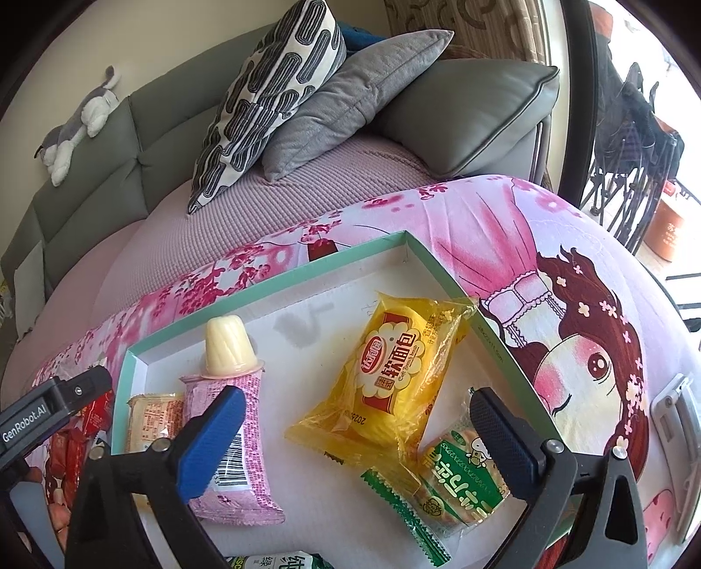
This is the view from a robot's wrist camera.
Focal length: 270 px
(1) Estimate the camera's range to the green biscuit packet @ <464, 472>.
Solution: 0.101 metres
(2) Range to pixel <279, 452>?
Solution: 0.145 metres
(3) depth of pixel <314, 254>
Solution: 0.250 metres
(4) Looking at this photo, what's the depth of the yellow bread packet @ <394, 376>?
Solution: 0.120 metres
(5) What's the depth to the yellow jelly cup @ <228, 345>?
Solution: 0.159 metres
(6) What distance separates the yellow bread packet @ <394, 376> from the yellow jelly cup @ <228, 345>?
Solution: 0.107 metres
